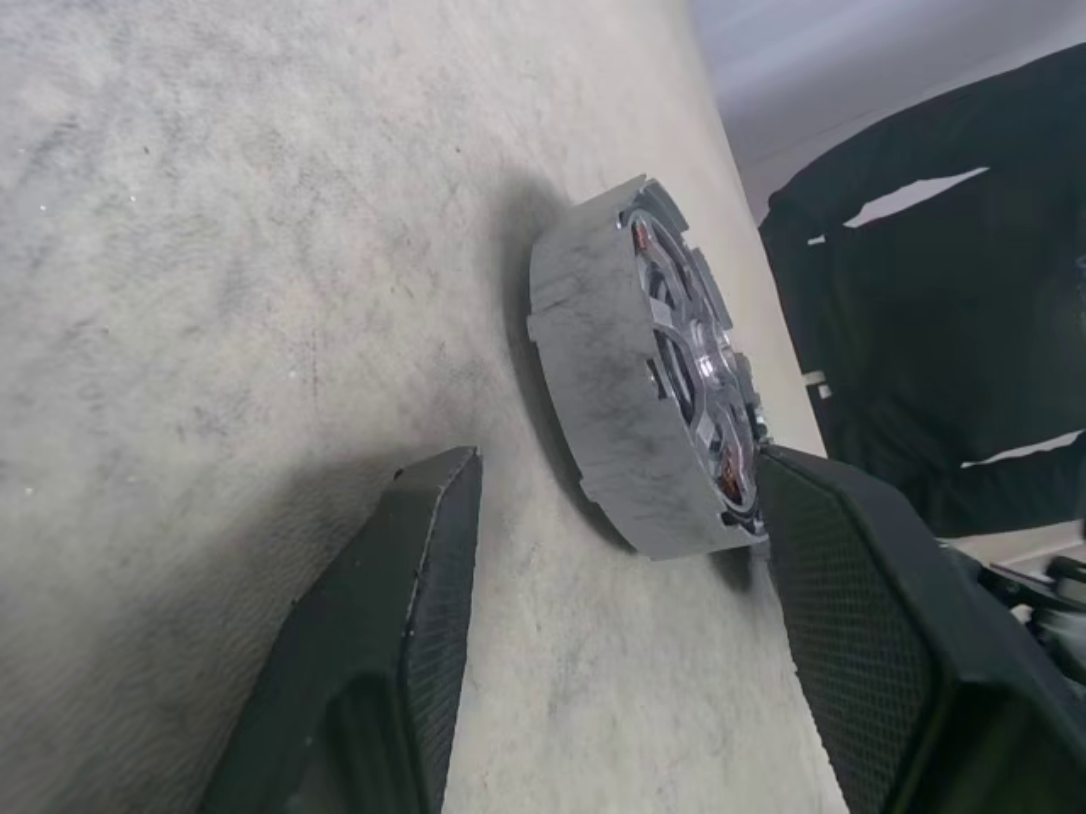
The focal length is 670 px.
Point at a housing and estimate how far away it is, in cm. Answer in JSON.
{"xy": [654, 407], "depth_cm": 13.3}
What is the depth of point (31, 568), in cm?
5.8
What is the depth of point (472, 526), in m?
0.102
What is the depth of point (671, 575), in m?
0.177
